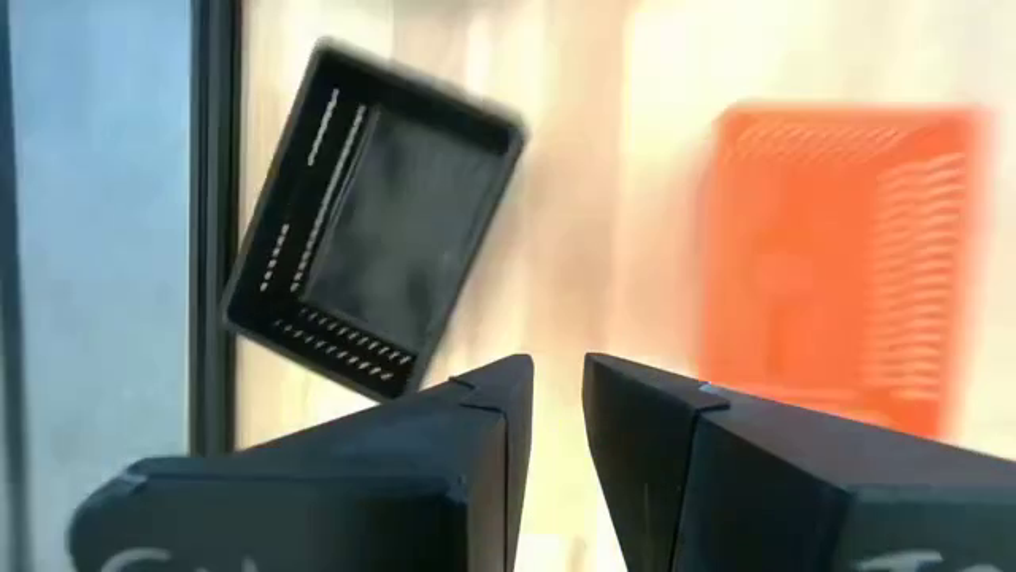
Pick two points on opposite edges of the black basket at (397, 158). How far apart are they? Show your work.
Real size ≈ 15.3 cm
Opposite edges: (304, 364), (425, 83)
Size in pixels = √((425 − 304)² + (364 − 83)²) = 306 px
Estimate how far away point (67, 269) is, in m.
0.343
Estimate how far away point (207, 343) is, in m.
0.315
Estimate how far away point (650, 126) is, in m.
0.291
